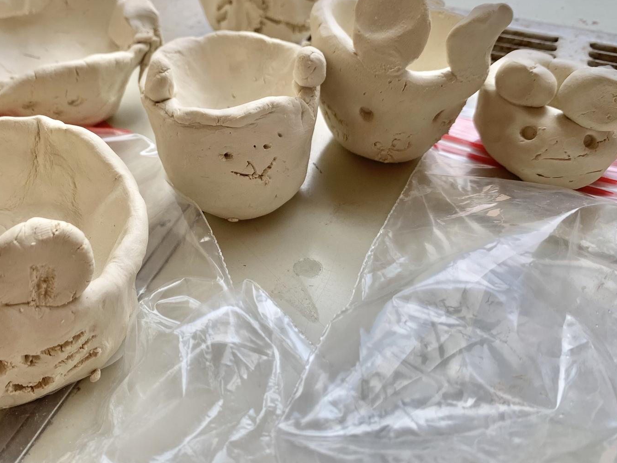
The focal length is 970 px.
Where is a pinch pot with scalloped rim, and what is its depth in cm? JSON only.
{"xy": [233, 119], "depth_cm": 34.9}
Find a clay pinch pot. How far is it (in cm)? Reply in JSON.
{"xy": [41, 49], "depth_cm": 46.9}
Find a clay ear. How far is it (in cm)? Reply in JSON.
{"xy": [40, 263], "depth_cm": 28.6}
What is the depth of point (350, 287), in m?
0.36
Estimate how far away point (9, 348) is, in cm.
29.4
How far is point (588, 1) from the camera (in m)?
0.53
